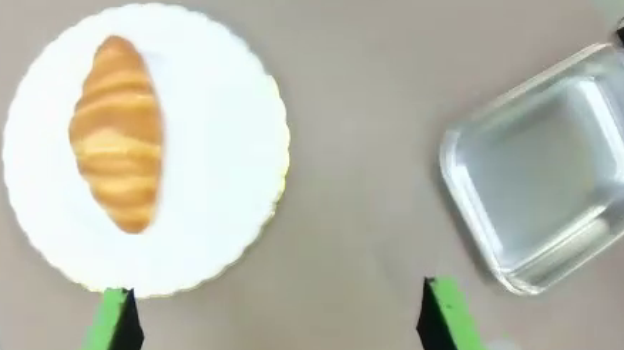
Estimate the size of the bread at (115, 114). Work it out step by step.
Physical size ≈ 13.9 cm
Opposite edges: (115, 36), (115, 224)
Size in pixels = 224 - 36 = 188 px
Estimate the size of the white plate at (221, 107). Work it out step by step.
Physical size ≈ 22.4 cm
Opposite edges: (51, 264), (237, 37)
Size in pixels = √((237 - 51)² + (264 - 37)²) = 293 px
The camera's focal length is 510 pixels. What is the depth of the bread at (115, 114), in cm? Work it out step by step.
Depth = focal length × physical size / size in pixels = 510 × 13.9 / 188 = 37.7 cm
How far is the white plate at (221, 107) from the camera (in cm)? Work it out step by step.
Depth = focal length × physical size / size in pixels = 510 × 22.4 / 293 = 39.0 cm
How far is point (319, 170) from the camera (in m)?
0.375
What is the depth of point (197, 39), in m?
0.384
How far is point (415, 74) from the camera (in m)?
0.377
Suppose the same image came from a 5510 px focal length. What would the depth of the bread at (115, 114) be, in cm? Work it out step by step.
Depth = focal length × physical size / size in pixels = 5510 × 13.9 / 188 = 407.4 cm
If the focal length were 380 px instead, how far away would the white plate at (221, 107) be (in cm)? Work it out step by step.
Depth = focal length × physical size / size in pixels = 380 × 22.4 / 293 = 29.1 cm
